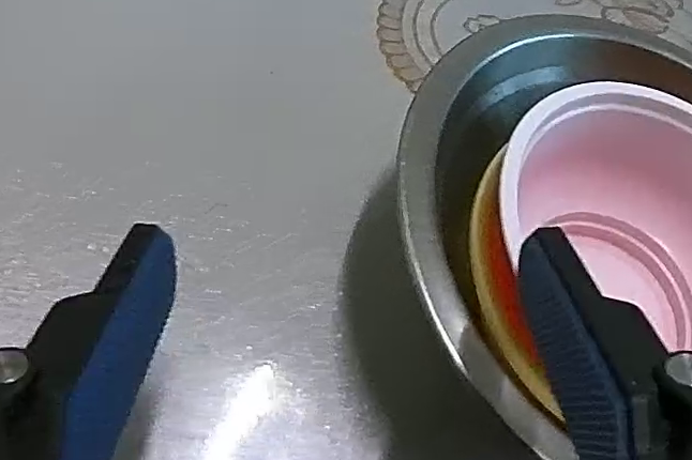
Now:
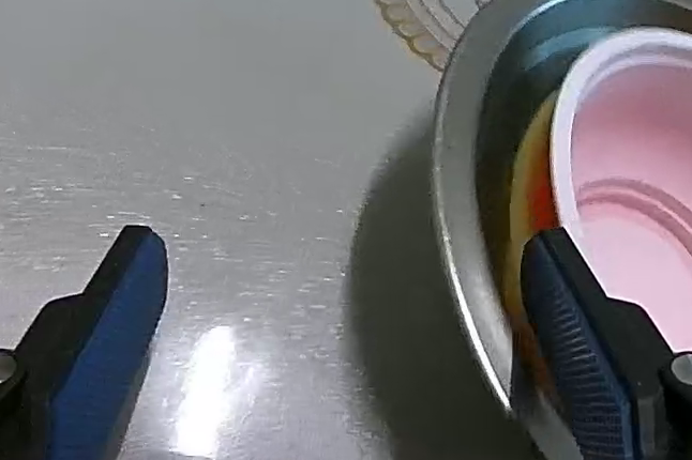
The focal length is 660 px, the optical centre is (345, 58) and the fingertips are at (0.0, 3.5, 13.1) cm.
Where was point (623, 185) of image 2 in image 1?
[582, 217]
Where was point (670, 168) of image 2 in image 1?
[627, 202]
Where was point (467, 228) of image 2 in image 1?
[433, 252]
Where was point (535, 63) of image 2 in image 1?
[488, 108]
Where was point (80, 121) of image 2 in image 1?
[121, 146]
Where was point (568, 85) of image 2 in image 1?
[519, 131]
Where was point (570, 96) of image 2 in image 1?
[520, 141]
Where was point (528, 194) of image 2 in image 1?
[485, 224]
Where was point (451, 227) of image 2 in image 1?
[418, 251]
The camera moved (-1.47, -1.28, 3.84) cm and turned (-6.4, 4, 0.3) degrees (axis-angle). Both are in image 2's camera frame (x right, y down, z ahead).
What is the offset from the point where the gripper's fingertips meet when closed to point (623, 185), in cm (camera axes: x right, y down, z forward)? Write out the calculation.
Same point in image 1: (582, 217)
Lens distortion: large, but it mostly cancels out here
With the camera's turn undone = (582, 217) rotated by (6.4, -4, -0.3) degrees = (528, 137)
Shift in x = 528 − 623 = -95 px
Pixels from centre = 528 − 345 = 183 px
Depth = (focal length × move right − pixels from centre × move ahead) ÷ shift = (660 × (-1.47) − 183 × 3.84) ÷ (-95) = (-970.2 − 702.72) ÷ (-95) = -1672.92 ÷ (-95) = 17.6 cm
Right of the camera ≈ 8.0 cm
Down from the camera ≈ 3.7 cm
Offset = (right, down, depth) − fingertips = (8.0, 3.7, 17.6) − (0.0, 3.5, 13.1) = (8.0, 0.2, 4.5) cm
Between the fingers? no
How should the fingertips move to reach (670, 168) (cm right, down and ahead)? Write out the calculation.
Same point in image 1: (627, 202)
Lens distortion: large, but it mostly cancels out here
With the camera's turn undone = (627, 202) rotated by (6.4, -4, -0.3) degrees = (570, 122)
Shift in x = 570 − 670 = -100 px
Pixels from centre = 570 − 345 = 225 px
Depth = (focal length × move right − pixels from centre × move ahead) ÷ shift = (660 × (-1.47) − 225 × 3.84) ÷ (-100) = (-970.2 − 864) ÷ (-100) = -1834.2 ÷ (-100) = 18.3 cm
Right of the camera ≈ 10.0 cm
Down from the camera ≈ 3.4 cm
Offset = (right, down, depth) − fingertips = (10.0, 3.4, 18.3) − (0.0, 3.5, 13.1) = (10.0, -0.1, 5.2) cm
Between the fingers? no
